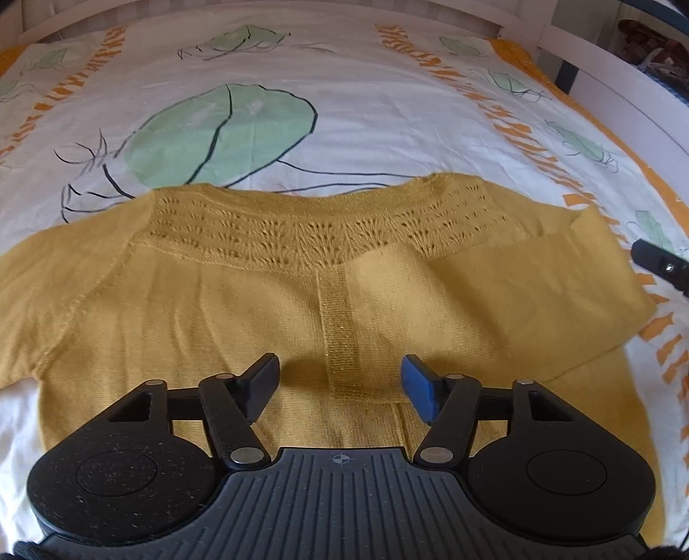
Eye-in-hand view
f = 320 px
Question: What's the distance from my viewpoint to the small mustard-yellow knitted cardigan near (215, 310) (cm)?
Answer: Around 17.4cm.

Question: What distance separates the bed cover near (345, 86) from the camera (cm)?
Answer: Around 40.6cm.

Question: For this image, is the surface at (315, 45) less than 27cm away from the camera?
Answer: No.

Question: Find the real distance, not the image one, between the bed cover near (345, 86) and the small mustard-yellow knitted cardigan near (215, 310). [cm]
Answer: Around 39.4cm.

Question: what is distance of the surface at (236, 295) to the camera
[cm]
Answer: Around 18.2cm.

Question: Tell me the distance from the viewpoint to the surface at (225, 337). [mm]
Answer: Around 165mm.

